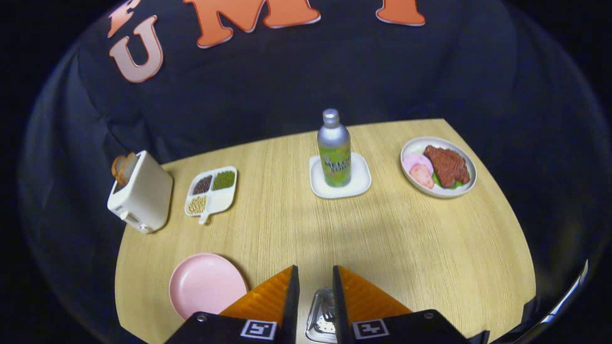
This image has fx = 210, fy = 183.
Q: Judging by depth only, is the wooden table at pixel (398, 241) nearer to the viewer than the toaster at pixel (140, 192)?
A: yep
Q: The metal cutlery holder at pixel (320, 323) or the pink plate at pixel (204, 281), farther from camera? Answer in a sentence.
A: Between the metal cutlery holder at pixel (320, 323) and the pink plate at pixel (204, 281), the greater distance from the camera belongs to the pink plate.
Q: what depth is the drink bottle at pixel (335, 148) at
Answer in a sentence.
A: The camera depth at the drink bottle at pixel (335, 148) is 35.4 cm.
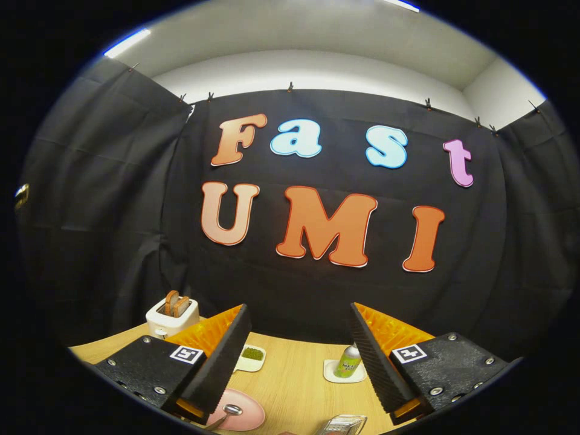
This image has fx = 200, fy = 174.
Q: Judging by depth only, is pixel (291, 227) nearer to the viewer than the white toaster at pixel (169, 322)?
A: nope
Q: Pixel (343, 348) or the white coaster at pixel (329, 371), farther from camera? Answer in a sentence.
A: Between pixel (343, 348) and the white coaster at pixel (329, 371), the greater distance from the camera belongs to pixel (343, 348).
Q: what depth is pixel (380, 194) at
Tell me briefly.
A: The camera depth at pixel (380, 194) is 67.0 cm.
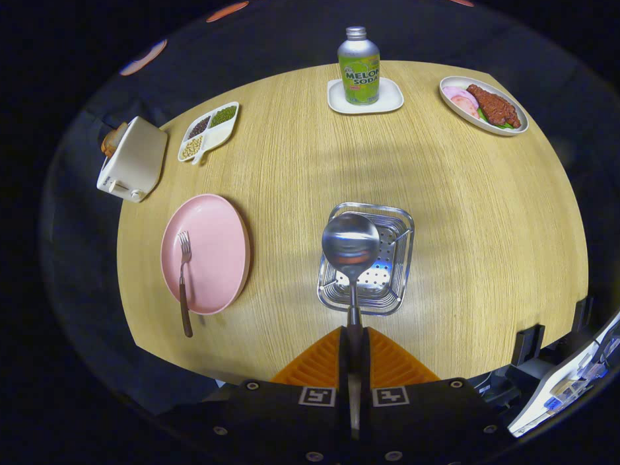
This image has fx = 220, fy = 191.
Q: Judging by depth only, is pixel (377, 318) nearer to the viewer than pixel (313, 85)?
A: yep
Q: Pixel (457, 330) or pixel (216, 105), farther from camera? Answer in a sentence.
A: Between pixel (457, 330) and pixel (216, 105), the greater distance from the camera belongs to pixel (216, 105).
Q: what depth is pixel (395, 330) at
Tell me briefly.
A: The camera depth at pixel (395, 330) is 23.1 cm.
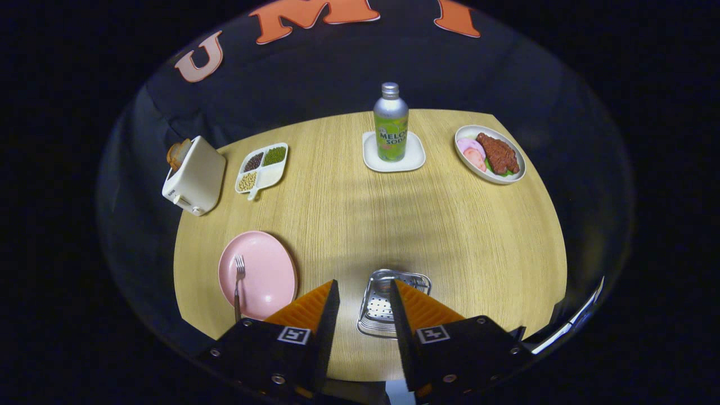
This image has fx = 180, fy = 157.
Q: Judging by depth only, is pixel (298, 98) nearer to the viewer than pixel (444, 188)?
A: nope
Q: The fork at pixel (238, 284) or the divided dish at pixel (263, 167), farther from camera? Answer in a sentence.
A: Between the fork at pixel (238, 284) and the divided dish at pixel (263, 167), the greater distance from the camera belongs to the divided dish.
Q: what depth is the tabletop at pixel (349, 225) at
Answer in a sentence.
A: The camera depth at the tabletop at pixel (349, 225) is 33.1 cm.
